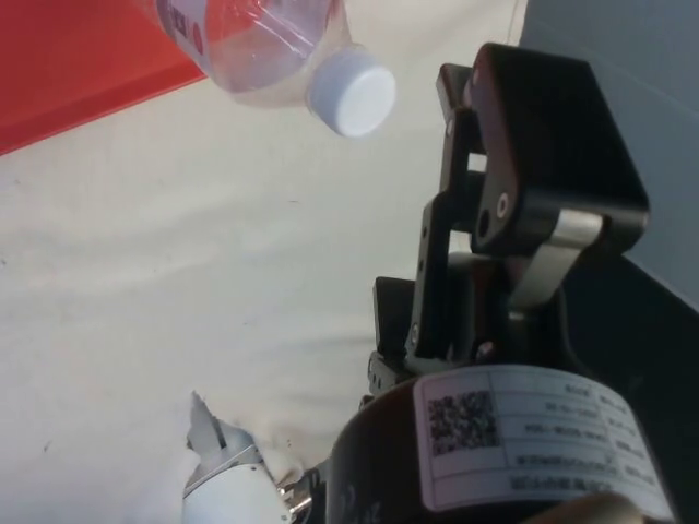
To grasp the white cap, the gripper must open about three centimetres.
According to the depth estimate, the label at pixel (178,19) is twenty-nine centimetres from the camera.
